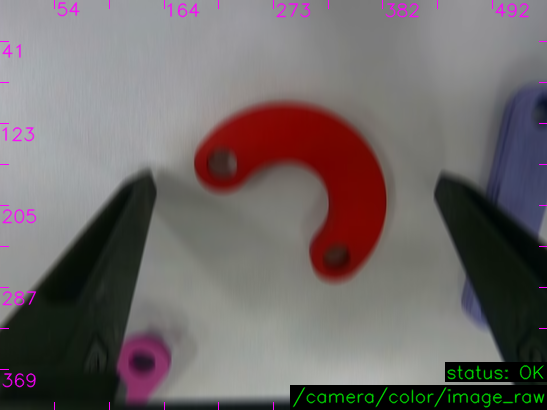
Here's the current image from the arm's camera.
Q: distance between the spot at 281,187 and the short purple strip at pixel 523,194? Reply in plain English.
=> roughly 8.1 cm
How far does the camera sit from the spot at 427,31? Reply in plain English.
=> Roughly 11.7 cm from the viewpoint.
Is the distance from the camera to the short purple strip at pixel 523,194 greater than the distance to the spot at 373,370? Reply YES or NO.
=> NO.
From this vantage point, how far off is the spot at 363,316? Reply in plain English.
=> 14.4 cm or so.
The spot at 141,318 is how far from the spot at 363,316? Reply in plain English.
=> It comes to 8.6 cm.
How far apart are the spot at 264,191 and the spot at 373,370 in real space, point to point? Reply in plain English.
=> 8.8 cm or so.
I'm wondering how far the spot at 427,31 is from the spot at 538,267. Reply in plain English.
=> I'd say 7.8 cm.
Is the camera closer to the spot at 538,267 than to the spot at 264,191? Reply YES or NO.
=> YES.
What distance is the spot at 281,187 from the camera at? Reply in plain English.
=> I'd estimate 12.8 cm.
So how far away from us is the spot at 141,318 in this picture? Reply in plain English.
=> Close to 14.1 cm.
